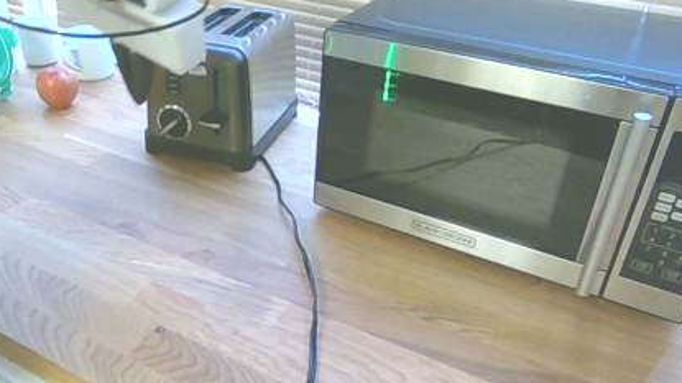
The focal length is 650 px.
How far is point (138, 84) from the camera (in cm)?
75.4
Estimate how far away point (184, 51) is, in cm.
64.7
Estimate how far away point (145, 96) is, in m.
0.78
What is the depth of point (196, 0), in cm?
64.0
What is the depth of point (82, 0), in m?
0.71
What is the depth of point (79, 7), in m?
0.72
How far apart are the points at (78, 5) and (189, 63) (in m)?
0.16
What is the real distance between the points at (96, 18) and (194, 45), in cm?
13.3
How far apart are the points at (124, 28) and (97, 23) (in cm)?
4.6
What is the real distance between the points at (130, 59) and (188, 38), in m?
0.12
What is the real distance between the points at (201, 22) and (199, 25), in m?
0.004
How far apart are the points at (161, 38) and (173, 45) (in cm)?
2.2
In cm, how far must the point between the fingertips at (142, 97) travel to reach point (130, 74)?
4.4
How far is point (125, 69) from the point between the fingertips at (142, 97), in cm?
4.8
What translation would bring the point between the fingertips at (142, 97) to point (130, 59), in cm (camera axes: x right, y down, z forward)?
-0.3, -3.6, -5.7
